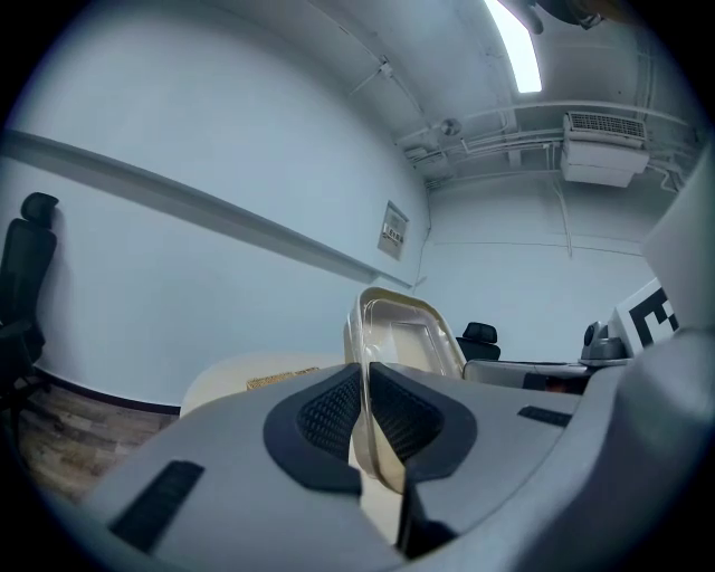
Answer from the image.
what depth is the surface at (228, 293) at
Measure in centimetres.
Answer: 88 cm
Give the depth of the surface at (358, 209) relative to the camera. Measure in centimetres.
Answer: 134 cm
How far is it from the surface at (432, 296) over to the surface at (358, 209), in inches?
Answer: 52 in
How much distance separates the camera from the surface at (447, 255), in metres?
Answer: 1.93 m
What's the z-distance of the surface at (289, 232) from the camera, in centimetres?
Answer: 101 cm
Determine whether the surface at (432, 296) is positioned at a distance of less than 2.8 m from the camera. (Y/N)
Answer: Y
